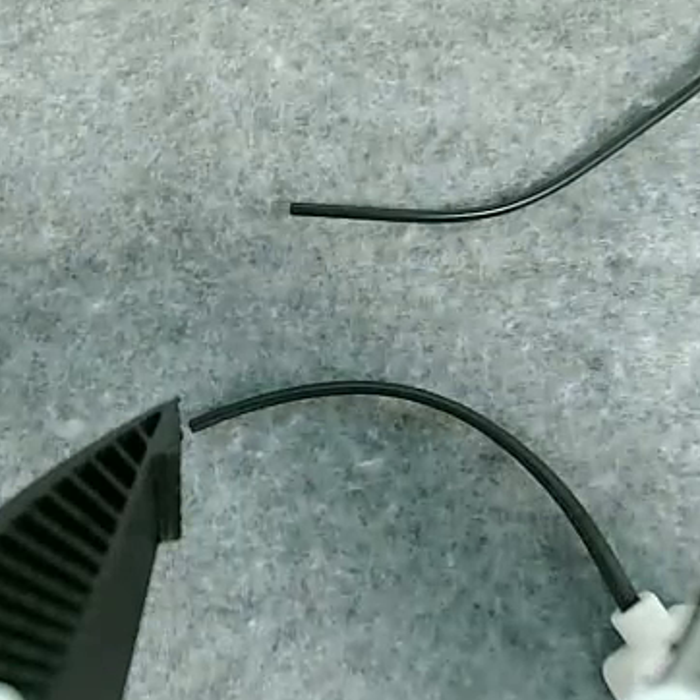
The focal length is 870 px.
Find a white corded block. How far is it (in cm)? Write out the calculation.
Location: (646, 627)
Opposite edges: (613, 696), (659, 600)
Apparent size = √((659 − 613)² + (696 − 600)²) = 106 px
Actual size ≈ 2.4 cm
Depth = focal length × actual size / apparent size = 870 × 2.4 / 106 = 19.7 cm
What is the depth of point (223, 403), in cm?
22.2
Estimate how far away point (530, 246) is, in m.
0.224
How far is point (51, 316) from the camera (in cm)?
23.1
